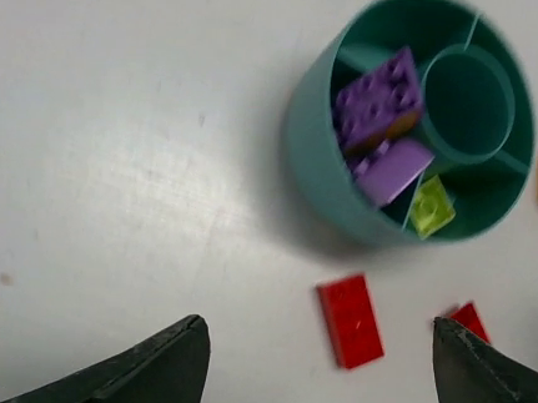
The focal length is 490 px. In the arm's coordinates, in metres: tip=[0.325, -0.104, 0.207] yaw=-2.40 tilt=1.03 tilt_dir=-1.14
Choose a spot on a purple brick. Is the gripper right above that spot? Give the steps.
Purple brick: at (377, 106)
Going straight down, the gripper lands at: (198, 315)
Gap right in the image ≈ 0.066 m
Gap up in the image ≈ 0.108 m
Image right, in the arm's axes = (cos(yaw), sin(yaw)) = (cos(-2.40), sin(-2.40)) = (-0.737, -0.675)
Image up, in the arm's axes = (-sin(yaw), cos(yaw)) = (0.675, -0.737)
Move = gap right * image right + gap up * image up = 0.066 * (-0.737, -0.675) + 0.108 * (0.675, -0.737) = (0.024, -0.124) m
New position = tip + move = (0.325, -0.104) + (0.024, -0.124) = (0.349, -0.228) m
Length of the move = sqrt(0.024^2 + (-0.124)^2) = 0.126 m
Lined up (within 0.02 m)? 0.126 >= 0.02, so no
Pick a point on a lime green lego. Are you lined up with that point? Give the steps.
Lime green lego: at (433, 212)
Going straight down, the gripper lands at: (198, 315)
Gap right in the image ≈ 0.144 m
Gap up in the image ≈ 0.069 m
Image right, in the arm's axes = (cos(yaw), sin(yaw)) = (cos(-2.40), sin(-2.40)) = (-0.737, -0.675)
Image up, in the arm's axes = (-sin(yaw), cos(yaw)) = (0.675, -0.737)
Move = gap right * image right + gap up * image up = 0.144 * (-0.737, -0.675) + 0.069 * (0.675, -0.737) = (-0.060, -0.148) m
New position = tip + move = (0.325, -0.104) + (-0.060, -0.148) = (0.265, -0.252) m
Length of the move = sqrt((-0.060)^2 + (-0.148)^2) = 0.160 m
Lined up (within 0.02 m)? 0.160 >= 0.02, so no
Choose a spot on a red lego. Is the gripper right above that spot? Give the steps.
Red lego: at (347, 306)
Going straight down, the gripper lands at: (198, 315)
Gap right in the image ≈ 0.098 m
Gap up in the image ≈ 0.005 m
Image right, in the arm's axes = (cos(yaw), sin(yaw)) = (cos(-2.40), sin(-2.40)) = (-0.737, -0.675)
Image up, in the arm's axes = (-sin(yaw), cos(yaw)) = (0.675, -0.737)
Move = gap right * image right + gap up * image up = 0.098 * (-0.737, -0.675) + 0.005 * (0.675, -0.737) = (-0.069, -0.070) m
New position = tip + move = (0.325, -0.104) + (-0.069, -0.070) = (0.256, -0.174) m
Length of the move = sqrt((-0.069)^2 + (-0.070)^2) = 0.098 m
Lined up (within 0.02 m)? 0.098 >= 0.02, so no
